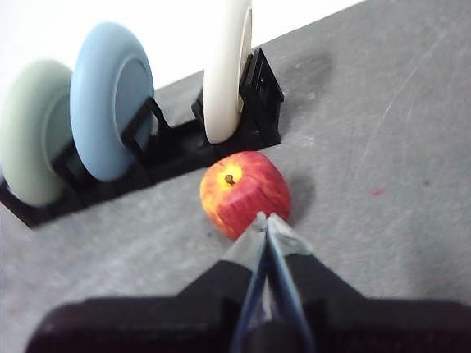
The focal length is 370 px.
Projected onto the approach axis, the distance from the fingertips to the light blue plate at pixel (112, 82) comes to 293 mm.
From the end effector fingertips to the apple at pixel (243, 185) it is 148 mm.
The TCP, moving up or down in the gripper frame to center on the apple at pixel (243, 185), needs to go 50 mm down.
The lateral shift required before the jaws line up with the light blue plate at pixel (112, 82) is 170 mm to the left.
